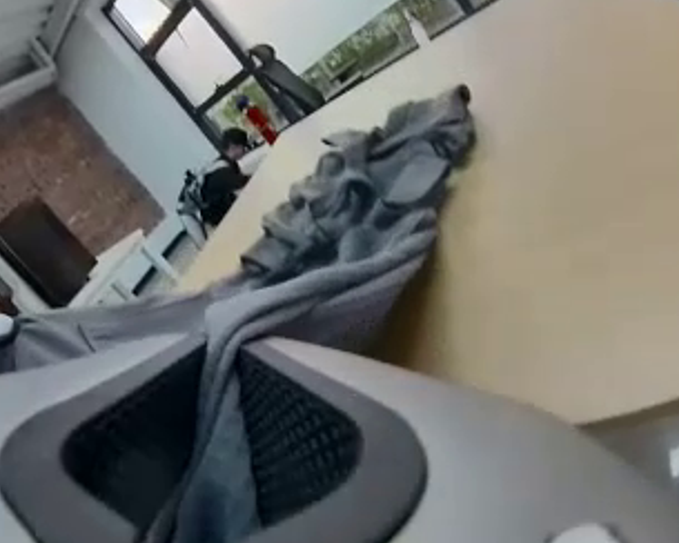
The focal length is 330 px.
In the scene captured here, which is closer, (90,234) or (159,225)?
(90,234)

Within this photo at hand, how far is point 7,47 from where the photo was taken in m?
1.58

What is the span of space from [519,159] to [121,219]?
370.1cm

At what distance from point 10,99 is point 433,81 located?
368.3cm

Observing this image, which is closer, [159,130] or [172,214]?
[159,130]

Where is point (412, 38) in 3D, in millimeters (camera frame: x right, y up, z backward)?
(648, 1635, -2154)

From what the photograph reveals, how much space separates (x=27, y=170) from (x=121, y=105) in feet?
3.89

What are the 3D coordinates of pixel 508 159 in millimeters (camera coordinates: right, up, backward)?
(208, 121, -393)

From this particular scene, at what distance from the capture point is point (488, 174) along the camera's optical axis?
0.40 metres

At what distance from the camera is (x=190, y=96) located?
8.897 ft

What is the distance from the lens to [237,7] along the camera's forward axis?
80.24 inches

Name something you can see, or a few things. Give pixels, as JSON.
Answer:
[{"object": "garment", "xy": [381, 168]}]

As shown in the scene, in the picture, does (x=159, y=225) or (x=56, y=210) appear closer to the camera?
(x=56, y=210)

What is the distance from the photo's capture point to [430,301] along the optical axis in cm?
33.6

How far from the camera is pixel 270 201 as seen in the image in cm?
75.9

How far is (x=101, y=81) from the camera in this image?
7.698 feet

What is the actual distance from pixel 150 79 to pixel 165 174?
108.0cm

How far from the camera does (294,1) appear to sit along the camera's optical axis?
1.99 meters
